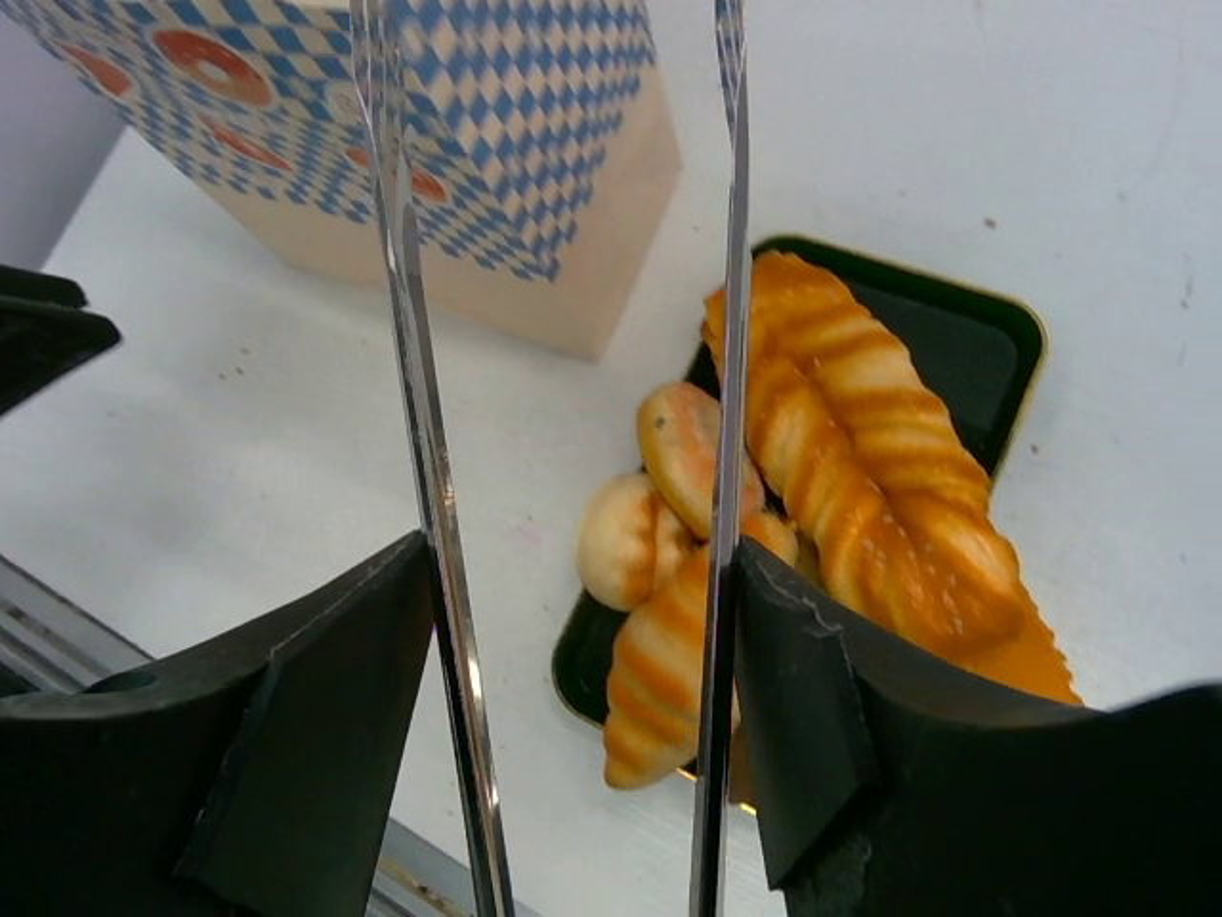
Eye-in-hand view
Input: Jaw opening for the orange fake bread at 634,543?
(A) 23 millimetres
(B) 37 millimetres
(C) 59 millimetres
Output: C
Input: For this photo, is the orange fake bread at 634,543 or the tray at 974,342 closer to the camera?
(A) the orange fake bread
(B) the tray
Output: A
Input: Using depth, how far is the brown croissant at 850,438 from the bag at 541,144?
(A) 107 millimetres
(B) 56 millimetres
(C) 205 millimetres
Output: C
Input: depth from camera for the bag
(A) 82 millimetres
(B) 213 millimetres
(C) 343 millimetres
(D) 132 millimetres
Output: C
